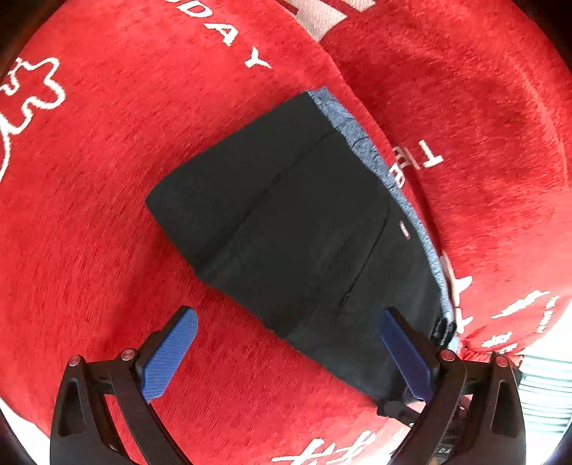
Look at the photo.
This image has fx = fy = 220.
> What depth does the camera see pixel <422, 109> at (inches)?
6.1 in
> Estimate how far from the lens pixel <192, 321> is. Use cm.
10.3 cm
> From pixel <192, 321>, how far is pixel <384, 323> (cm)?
10.1 cm
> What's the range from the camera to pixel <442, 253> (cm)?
27.9 cm
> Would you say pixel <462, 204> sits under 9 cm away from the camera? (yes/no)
No
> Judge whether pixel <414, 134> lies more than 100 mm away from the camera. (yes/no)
Yes
